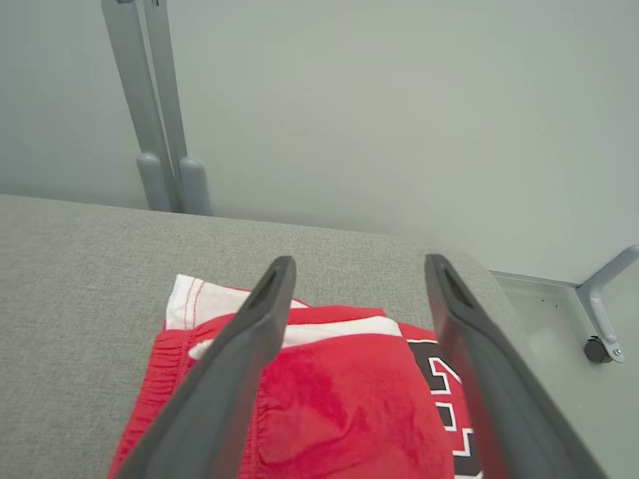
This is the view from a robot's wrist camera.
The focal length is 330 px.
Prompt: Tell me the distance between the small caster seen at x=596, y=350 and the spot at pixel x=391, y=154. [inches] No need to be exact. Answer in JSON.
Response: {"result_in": 29}

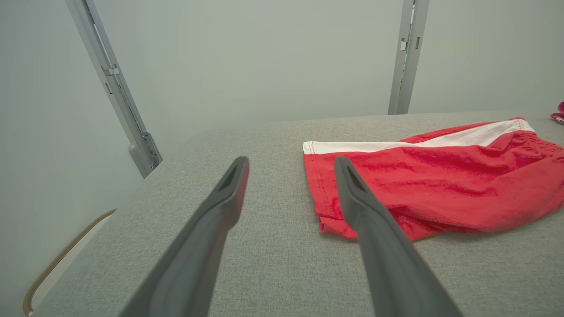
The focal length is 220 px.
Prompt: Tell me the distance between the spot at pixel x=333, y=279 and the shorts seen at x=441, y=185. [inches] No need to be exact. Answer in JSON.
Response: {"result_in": 7}

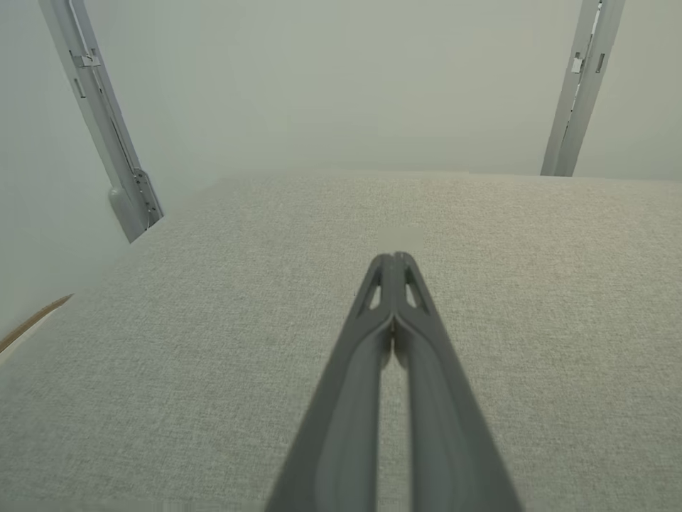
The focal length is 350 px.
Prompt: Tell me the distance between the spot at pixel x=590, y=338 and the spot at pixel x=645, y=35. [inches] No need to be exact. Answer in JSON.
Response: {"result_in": 28}

